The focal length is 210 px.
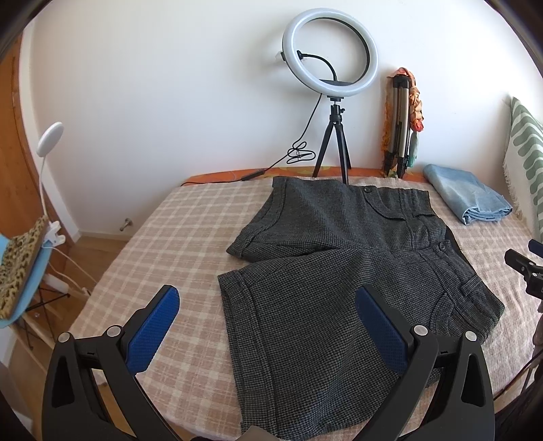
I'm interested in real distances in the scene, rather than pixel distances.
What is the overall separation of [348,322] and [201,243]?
0.292m

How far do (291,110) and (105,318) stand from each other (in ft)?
2.130

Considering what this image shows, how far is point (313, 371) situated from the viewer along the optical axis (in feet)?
0.537

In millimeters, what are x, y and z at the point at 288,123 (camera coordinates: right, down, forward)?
(61, -287, 542)

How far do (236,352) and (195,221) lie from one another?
0.312 meters

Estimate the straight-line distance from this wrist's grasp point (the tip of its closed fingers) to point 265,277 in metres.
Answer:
0.138

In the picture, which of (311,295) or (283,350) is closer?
(283,350)

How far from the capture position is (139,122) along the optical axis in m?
0.589

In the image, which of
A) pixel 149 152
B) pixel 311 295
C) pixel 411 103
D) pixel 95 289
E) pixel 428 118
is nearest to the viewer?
pixel 311 295

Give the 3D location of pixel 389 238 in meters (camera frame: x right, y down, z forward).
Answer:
(0.197, 0.023, 0.296)

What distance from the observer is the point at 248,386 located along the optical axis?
172 millimetres

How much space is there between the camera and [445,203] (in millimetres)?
394

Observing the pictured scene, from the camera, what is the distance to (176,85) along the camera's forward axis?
1.641 feet

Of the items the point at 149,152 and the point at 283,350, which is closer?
the point at 283,350

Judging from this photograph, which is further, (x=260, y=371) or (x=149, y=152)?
(x=149, y=152)

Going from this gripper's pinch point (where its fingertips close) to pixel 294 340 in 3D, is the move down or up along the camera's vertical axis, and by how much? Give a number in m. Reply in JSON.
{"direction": "down", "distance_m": 0.093}

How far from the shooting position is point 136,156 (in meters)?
0.681

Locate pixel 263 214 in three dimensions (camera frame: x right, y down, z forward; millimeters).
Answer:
(-9, -21, 419)

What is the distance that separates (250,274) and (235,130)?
18.50 inches

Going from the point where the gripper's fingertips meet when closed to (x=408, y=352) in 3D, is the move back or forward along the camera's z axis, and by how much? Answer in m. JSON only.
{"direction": "back", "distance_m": 0.079}

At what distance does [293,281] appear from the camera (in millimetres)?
252

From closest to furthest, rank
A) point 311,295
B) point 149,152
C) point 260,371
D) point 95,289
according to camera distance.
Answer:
point 260,371
point 311,295
point 95,289
point 149,152

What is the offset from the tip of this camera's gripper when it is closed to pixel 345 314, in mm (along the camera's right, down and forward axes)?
(84, 61, 68)

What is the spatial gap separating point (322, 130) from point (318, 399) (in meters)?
0.596

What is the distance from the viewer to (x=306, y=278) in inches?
9.87

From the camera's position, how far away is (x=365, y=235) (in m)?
0.303

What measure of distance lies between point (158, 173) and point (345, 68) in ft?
2.387
